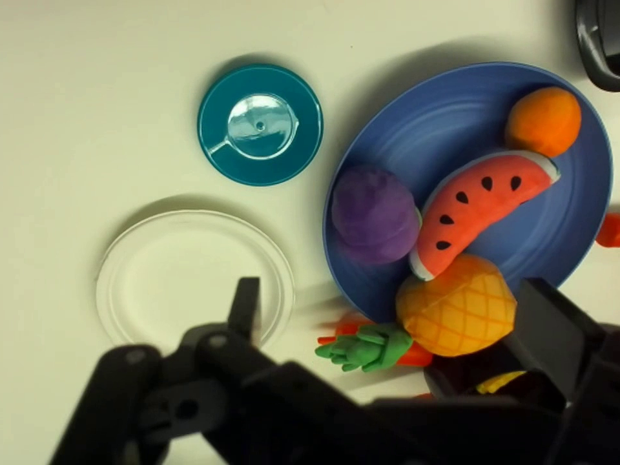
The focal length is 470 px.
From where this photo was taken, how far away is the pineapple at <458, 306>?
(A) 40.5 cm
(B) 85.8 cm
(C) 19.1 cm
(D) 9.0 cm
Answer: A
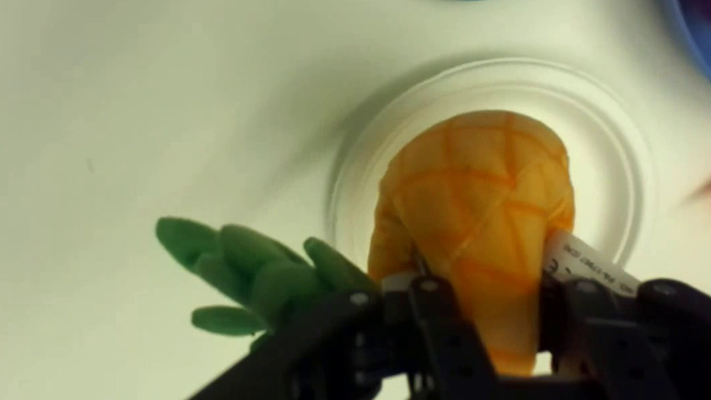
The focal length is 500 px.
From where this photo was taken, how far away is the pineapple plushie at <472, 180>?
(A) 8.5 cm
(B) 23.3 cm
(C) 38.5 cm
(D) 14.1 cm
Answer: D
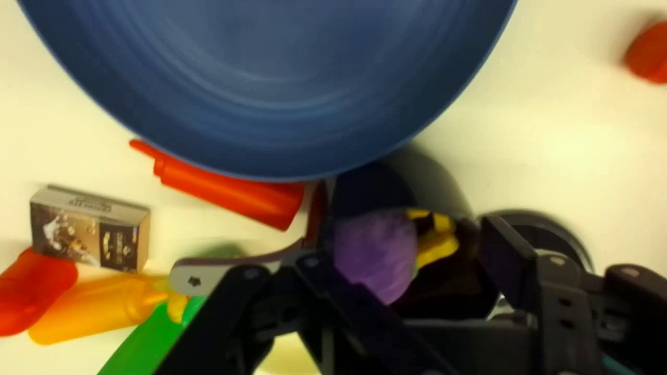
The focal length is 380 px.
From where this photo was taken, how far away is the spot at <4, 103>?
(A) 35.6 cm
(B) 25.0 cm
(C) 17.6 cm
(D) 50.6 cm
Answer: B
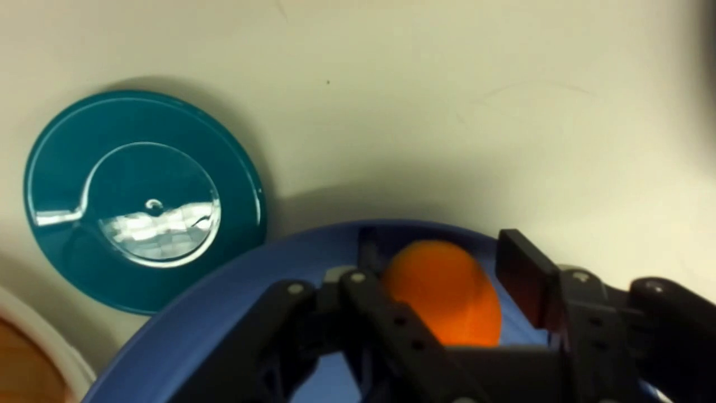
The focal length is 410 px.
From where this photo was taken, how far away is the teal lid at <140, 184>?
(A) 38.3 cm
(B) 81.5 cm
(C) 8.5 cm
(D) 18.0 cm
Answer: D
